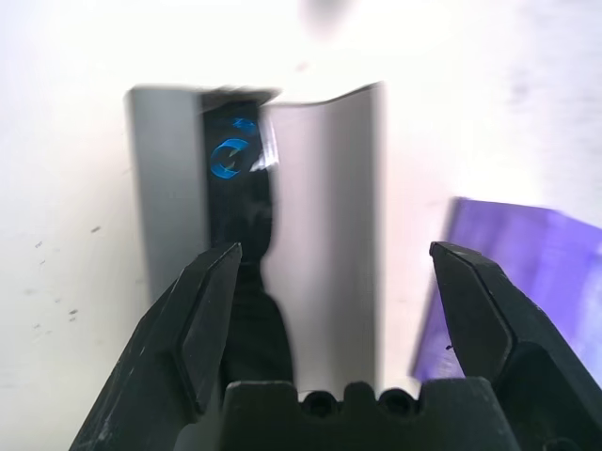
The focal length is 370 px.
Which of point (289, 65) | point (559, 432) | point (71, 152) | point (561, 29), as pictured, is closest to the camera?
point (559, 432)

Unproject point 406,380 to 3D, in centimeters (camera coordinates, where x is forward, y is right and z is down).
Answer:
(24.2, 7.3, 10.1)

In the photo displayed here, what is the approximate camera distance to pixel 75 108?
0.143 meters

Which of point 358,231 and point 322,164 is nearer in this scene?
point 358,231

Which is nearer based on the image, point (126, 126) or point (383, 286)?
point (126, 126)

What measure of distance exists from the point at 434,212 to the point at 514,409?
0.168 meters

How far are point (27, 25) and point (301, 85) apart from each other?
0.112m

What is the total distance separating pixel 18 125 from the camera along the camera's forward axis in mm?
135

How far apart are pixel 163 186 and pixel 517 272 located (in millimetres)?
179

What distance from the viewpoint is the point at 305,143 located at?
0.186 meters

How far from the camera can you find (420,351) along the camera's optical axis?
0.235 metres

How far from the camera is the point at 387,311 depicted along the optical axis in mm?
227

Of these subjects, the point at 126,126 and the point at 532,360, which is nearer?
the point at 532,360

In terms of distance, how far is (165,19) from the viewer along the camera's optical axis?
153mm

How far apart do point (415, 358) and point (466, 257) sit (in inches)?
6.37

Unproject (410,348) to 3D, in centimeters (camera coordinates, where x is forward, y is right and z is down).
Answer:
(24.0, 7.5, 8.0)

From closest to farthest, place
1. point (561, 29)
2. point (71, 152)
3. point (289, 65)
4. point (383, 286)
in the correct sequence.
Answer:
point (71, 152), point (289, 65), point (383, 286), point (561, 29)

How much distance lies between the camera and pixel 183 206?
0.140m

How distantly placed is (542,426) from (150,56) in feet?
0.568

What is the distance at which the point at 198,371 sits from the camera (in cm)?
8.5

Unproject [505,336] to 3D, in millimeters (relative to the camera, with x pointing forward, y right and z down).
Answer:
(78, 45, 24)

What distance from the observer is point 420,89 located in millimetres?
218

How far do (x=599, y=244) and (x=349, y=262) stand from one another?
0.145 meters
